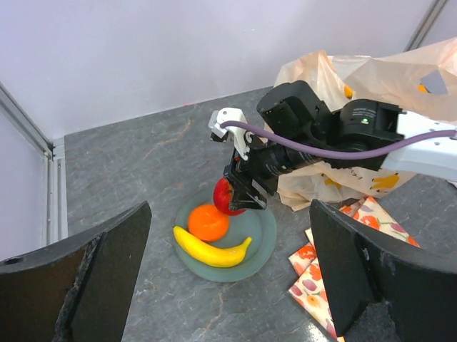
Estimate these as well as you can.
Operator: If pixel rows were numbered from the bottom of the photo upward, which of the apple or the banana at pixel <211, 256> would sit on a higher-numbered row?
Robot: the apple
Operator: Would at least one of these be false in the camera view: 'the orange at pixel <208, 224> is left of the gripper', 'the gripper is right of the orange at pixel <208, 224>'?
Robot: no
